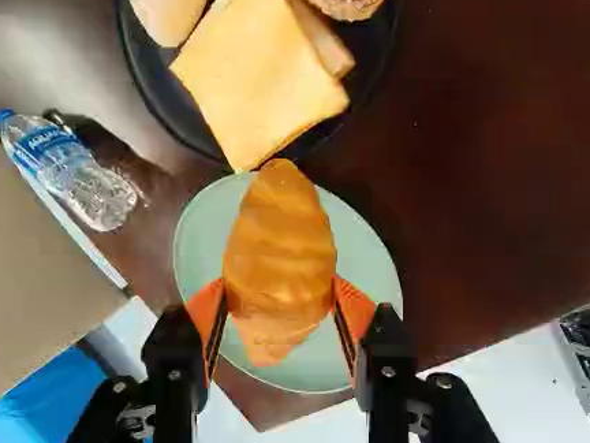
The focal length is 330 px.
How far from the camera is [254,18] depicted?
23.9 centimetres

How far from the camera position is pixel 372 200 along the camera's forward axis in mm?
297

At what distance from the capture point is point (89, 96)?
37.4 centimetres

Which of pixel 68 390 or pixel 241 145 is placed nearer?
pixel 241 145

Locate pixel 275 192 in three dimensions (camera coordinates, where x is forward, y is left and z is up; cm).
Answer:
(16.2, 1.0, 1.4)

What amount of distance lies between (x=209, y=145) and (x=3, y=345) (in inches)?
24.35

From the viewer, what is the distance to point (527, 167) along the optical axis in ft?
0.810

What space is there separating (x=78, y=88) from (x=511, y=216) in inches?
18.31

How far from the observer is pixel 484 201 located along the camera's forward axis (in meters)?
0.265

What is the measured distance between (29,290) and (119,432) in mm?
718

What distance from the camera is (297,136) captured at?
271 millimetres

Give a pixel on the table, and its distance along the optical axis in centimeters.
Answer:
(538,131), 23.7 centimeters

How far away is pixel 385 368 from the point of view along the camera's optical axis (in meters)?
0.123

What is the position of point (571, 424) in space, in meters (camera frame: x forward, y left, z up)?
(1.074, -0.898, -0.660)

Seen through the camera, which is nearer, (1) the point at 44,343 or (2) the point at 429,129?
(2) the point at 429,129

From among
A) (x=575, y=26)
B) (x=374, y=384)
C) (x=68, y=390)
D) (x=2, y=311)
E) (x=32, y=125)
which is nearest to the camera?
(x=374, y=384)

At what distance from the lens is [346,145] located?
0.946 feet

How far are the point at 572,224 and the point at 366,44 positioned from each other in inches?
7.98
